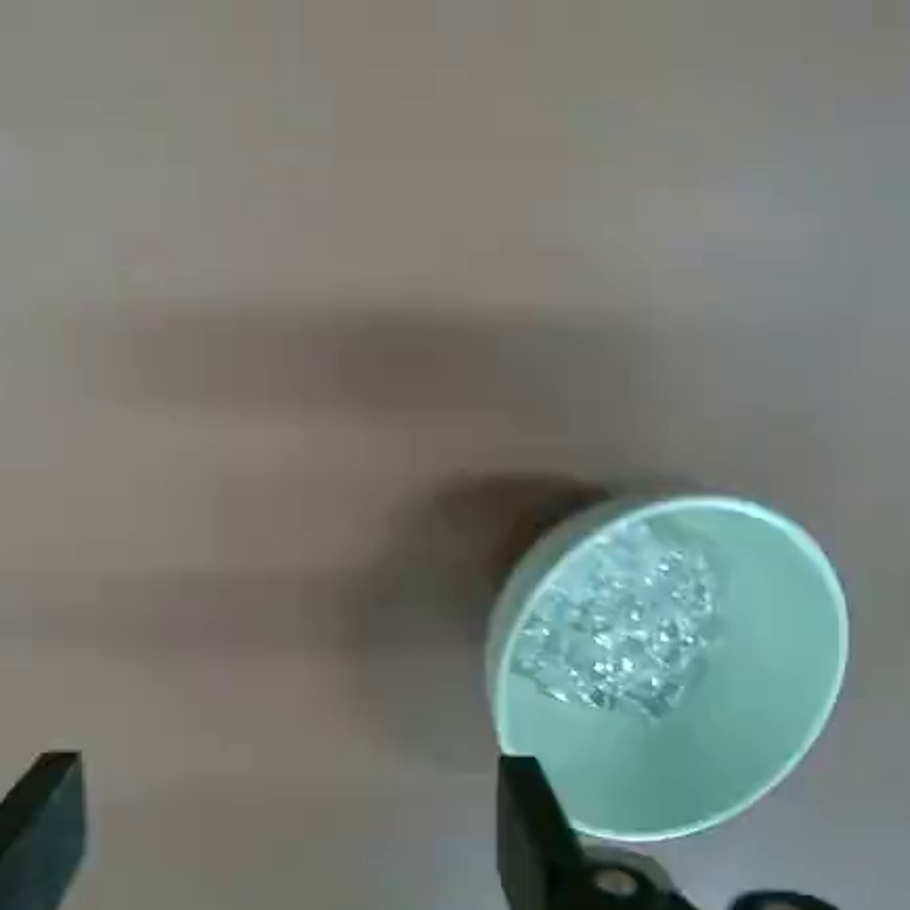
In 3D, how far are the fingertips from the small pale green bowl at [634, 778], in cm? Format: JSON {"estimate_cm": 18.6}
